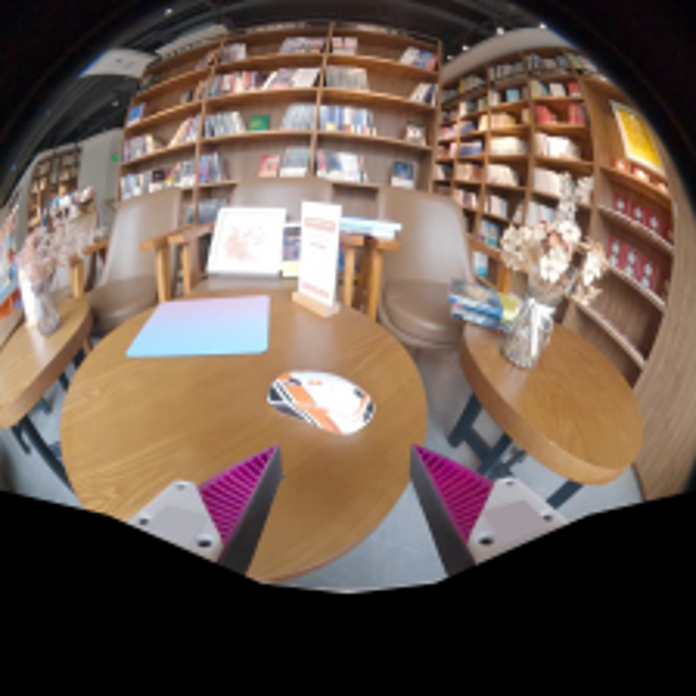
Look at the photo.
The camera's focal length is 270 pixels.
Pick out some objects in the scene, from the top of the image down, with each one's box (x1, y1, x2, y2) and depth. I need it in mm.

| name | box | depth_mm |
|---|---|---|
| book | [404, 121, 426, 146] | 1474 |
| book | [280, 146, 311, 177] | 1534 |
| book | [258, 155, 280, 177] | 1694 |
| book | [392, 162, 416, 190] | 1694 |
| brown leather chair | [171, 177, 332, 295] | 981 |
| brown leather chair | [379, 186, 472, 348] | 1088 |
| white table sign | [292, 202, 342, 317] | 457 |
| white framed picture | [208, 208, 286, 273] | 953 |
| glass flower vase | [500, 277, 566, 370] | 408 |
| book | [447, 280, 522, 323] | 603 |
| pink blue mouse pad | [127, 295, 270, 357] | 434 |
| book | [451, 304, 503, 329] | 567 |

